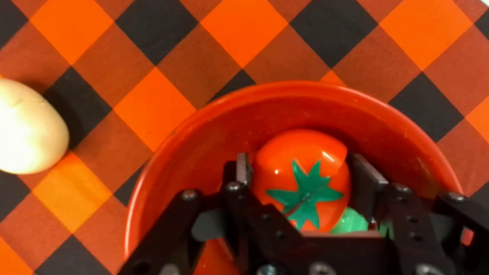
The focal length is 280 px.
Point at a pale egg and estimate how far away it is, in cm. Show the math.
Pixel: (31, 130)
Opposite edges: (34, 90), (34, 173)
Span in the image = 173 - 90 = 83 px
Actual span ~ 4.9 cm
Depth = focal length * actual span / span in the image = 280 * 4.9 / 83 = 16.5 cm
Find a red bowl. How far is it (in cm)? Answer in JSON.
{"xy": [214, 145], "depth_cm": 15.0}
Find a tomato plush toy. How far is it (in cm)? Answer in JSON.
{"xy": [301, 181], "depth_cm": 14.2}
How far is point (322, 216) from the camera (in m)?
0.144
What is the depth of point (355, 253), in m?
0.090
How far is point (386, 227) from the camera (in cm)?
9.7
